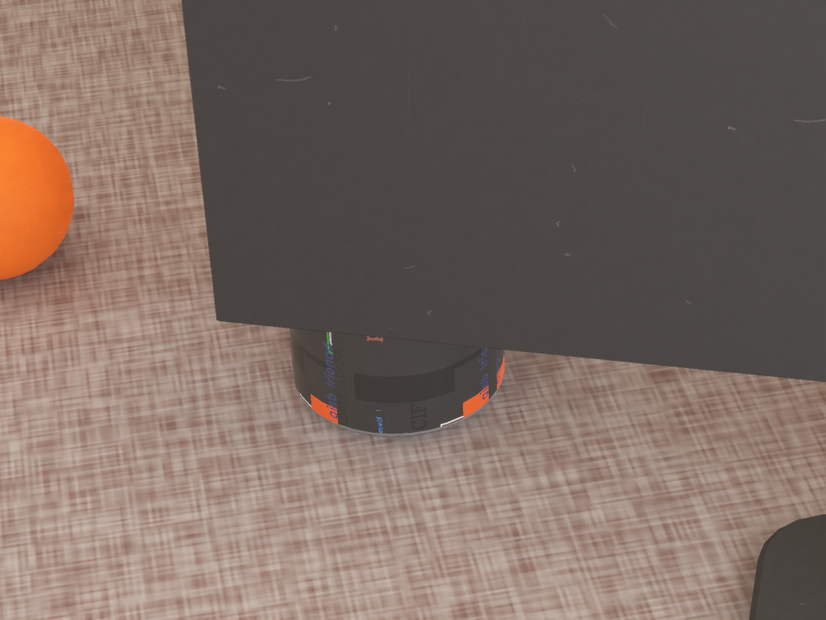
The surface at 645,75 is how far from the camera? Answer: 22.1 inches
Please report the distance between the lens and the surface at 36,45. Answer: 40.3 inches
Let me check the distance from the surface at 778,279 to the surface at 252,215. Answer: 5.4 inches
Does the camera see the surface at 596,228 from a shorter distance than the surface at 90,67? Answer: Yep
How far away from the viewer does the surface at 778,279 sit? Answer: 23.2 inches
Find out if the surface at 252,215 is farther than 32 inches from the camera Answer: Nope
